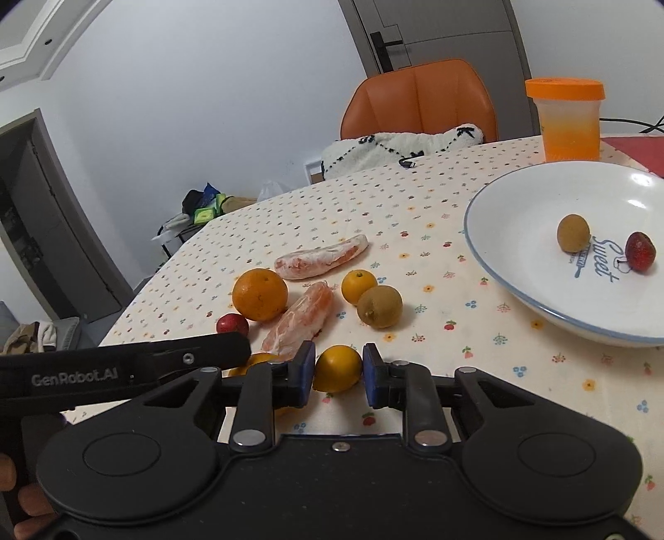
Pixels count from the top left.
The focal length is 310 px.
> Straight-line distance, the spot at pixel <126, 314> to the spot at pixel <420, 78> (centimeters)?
92.2 cm
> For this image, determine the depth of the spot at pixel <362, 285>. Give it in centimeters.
20.4 cm
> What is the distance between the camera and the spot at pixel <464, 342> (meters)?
0.160 m
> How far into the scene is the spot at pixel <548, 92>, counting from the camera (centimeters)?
23.0 cm
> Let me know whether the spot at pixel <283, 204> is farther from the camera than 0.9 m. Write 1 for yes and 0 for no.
0
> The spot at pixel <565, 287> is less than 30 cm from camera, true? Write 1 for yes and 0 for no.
1
